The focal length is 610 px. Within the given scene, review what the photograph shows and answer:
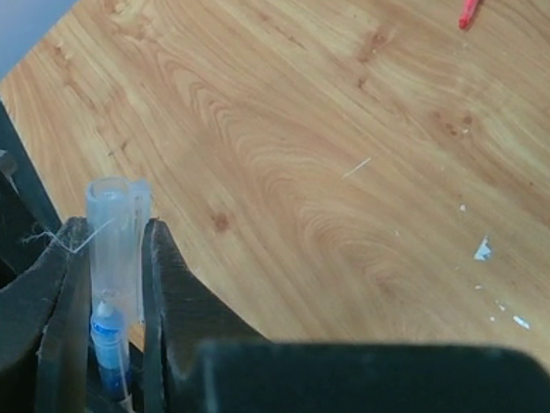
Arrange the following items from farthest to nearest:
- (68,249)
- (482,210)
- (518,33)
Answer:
(518,33)
(482,210)
(68,249)

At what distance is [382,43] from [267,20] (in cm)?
10.4

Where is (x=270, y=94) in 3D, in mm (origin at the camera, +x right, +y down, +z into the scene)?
(-4, -88, 479)

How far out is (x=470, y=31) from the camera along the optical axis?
43.0 centimetres

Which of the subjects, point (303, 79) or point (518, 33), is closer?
point (518, 33)

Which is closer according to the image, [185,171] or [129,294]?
[129,294]

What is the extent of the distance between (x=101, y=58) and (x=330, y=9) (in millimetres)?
233

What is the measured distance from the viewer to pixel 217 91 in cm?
50.1

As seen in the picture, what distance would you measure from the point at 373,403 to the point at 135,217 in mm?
113

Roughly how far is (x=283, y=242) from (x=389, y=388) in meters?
0.39

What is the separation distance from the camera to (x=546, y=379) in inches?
1.49

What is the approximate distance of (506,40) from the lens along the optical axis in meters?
0.42

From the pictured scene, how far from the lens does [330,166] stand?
1.429 ft

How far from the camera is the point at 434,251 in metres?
0.39

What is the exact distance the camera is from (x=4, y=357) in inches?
2.60

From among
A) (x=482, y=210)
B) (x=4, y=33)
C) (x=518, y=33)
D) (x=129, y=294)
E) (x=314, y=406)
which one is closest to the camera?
(x=314, y=406)

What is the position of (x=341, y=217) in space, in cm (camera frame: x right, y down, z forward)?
(4.1, 0.6, 41.9)

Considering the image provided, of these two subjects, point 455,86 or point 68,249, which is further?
point 455,86

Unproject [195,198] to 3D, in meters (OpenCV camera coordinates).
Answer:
(-0.062, -0.006, 0.471)

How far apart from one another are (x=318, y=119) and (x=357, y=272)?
11.6 cm

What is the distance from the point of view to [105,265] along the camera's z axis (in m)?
0.14

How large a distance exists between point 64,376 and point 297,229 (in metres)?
0.34

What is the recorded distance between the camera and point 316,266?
41.4 cm
